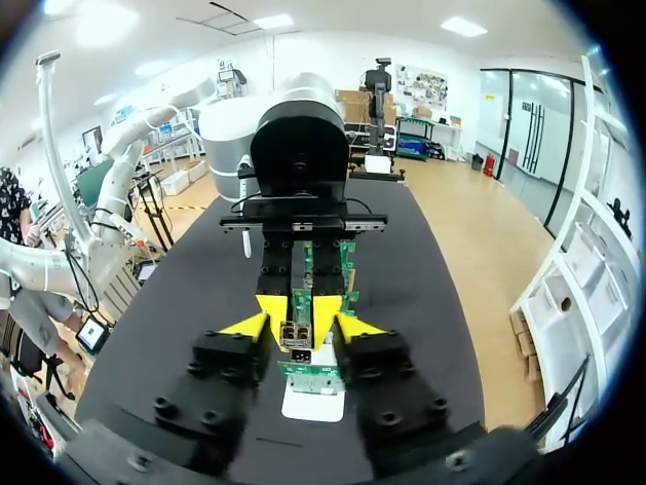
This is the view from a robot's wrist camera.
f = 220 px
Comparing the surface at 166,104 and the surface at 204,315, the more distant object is the surface at 166,104.
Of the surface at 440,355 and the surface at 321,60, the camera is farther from the surface at 321,60.
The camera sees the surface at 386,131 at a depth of 113.7 inches.
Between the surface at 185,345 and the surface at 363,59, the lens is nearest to the surface at 185,345.
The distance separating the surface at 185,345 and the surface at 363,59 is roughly 163.2 inches.
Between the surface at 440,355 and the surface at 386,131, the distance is 130.2 inches.
